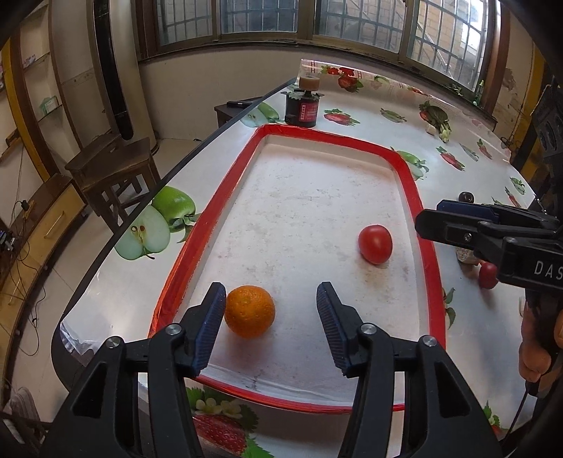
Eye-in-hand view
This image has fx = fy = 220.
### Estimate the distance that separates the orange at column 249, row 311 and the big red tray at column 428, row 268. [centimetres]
15.9 cm

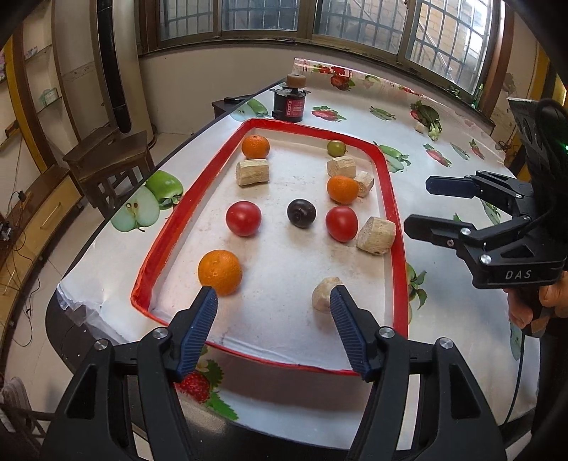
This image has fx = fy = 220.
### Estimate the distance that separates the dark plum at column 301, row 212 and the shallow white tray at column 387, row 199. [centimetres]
11.1 cm

